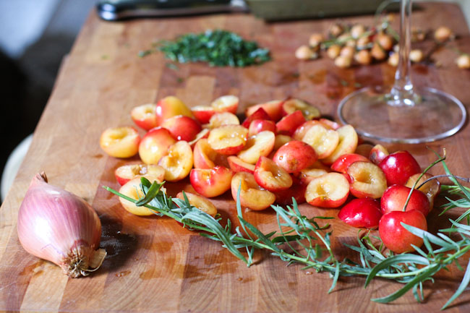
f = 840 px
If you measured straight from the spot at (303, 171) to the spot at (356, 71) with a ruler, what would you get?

13.2 centimetres.

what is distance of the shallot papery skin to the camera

38.2 centimetres.

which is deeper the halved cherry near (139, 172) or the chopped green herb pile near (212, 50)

The chopped green herb pile.

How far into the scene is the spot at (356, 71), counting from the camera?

53.4 centimetres.

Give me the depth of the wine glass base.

48.3 centimetres.

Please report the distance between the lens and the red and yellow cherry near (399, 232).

37.4 centimetres.

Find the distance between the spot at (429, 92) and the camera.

50.3 centimetres.

